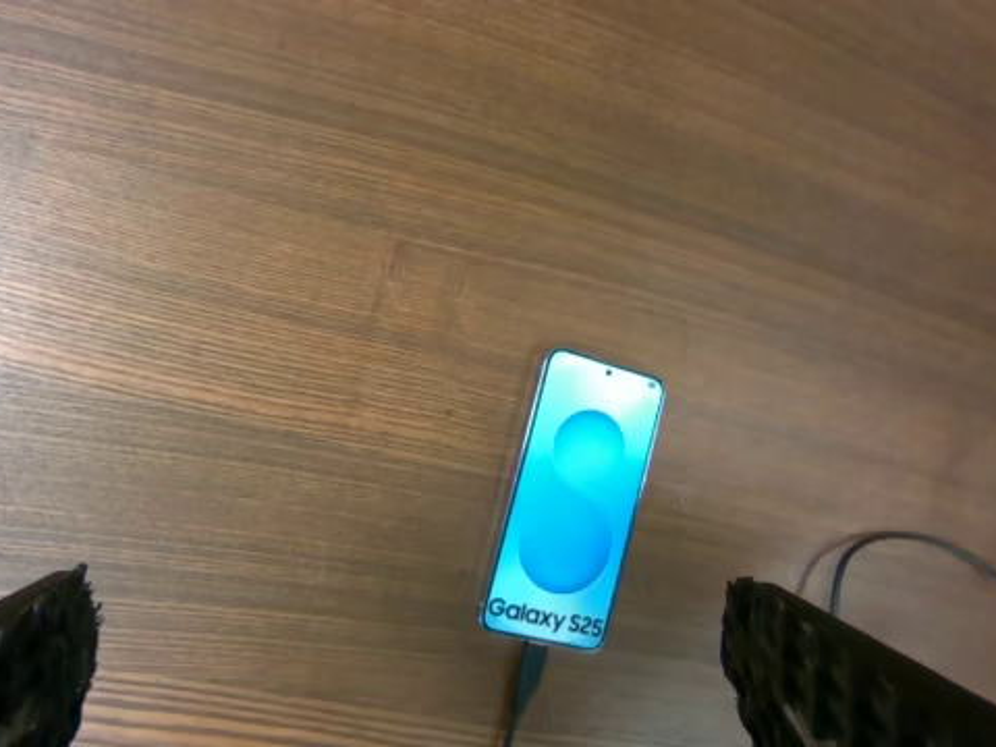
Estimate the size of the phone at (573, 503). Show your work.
Physical span ≈ 14.6 cm
Edges: (539, 642), (608, 364)
Span in pixels = √((608 - 539)² + (642 - 364)²) = 286 px
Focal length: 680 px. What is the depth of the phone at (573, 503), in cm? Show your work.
Depth = focal length · physical span / span in pixels = 680 · 14.6 / 286 = 34.7 cm
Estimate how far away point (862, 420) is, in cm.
40.2
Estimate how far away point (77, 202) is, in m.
0.295
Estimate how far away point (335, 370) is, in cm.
32.2
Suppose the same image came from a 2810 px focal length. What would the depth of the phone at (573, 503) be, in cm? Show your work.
Depth = focal length · physical span / span in pixels = 2810 · 14.6 / 286 = 143.4 cm
